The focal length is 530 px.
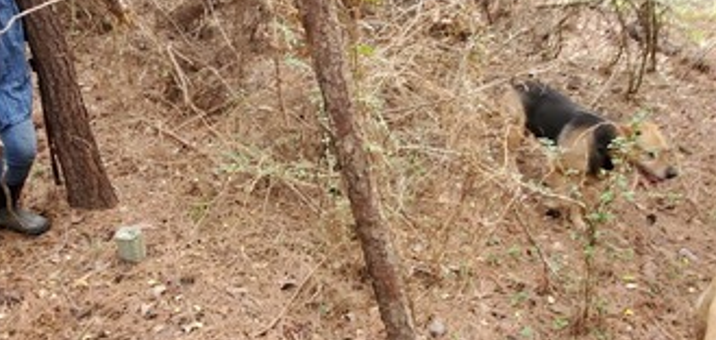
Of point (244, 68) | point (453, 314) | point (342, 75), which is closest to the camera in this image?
point (342, 75)

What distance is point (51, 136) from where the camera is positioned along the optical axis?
9.68 feet

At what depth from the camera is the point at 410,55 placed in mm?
3148

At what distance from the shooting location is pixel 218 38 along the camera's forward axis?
418cm

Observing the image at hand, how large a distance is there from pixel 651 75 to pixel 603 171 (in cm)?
268

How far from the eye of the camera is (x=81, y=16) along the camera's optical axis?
4896 millimetres

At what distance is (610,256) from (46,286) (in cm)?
345

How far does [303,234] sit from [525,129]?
2.45 metres

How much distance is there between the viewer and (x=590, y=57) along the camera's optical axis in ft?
20.5

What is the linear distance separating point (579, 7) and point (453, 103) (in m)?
2.91

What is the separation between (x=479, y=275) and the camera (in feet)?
11.0

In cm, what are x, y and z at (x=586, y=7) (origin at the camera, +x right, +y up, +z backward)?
(215, 156, -522)

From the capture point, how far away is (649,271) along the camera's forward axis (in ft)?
12.2

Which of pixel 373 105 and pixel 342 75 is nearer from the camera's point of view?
pixel 342 75

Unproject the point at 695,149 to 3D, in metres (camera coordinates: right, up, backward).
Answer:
(2.95, 0.20, -5.01)

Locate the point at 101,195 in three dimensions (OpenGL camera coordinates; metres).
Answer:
(-1.60, -0.15, -3.20)

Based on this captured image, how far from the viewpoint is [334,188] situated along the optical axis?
10.4ft

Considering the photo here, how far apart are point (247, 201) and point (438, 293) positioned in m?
1.32

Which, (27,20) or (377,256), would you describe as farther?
(27,20)

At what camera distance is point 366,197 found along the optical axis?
1.72 m

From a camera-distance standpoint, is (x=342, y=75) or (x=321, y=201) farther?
(x=321, y=201)

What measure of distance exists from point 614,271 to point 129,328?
2.96 m

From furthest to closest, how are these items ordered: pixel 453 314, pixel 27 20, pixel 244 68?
pixel 244 68
pixel 453 314
pixel 27 20
